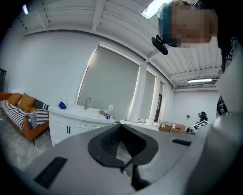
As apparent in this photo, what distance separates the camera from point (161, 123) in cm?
245.1

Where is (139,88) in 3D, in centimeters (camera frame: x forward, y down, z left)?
(180.5, -26.4, -63.6)

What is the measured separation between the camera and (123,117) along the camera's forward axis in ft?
5.76

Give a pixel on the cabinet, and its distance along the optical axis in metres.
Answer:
(70,127), 0.614 metres

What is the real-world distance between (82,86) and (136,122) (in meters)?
1.91

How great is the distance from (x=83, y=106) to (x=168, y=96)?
395.1cm

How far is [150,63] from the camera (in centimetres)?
204.0

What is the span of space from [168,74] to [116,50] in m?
2.81

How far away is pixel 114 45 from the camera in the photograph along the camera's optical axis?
1.40 meters

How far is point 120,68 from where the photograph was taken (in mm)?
1677

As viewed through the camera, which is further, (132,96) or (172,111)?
(172,111)

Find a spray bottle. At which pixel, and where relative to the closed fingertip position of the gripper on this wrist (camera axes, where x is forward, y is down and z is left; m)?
[109, 113], offset (0.802, 0.214, 0.187)

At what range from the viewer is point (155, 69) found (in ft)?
7.13

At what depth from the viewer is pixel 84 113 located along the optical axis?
3.056 feet

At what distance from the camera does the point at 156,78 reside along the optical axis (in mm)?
2441

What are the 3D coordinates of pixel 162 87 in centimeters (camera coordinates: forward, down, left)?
(279.0, -52.0, -236.2)

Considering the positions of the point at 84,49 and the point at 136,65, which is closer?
the point at 84,49

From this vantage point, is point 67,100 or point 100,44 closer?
point 67,100

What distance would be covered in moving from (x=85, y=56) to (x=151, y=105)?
2858 millimetres
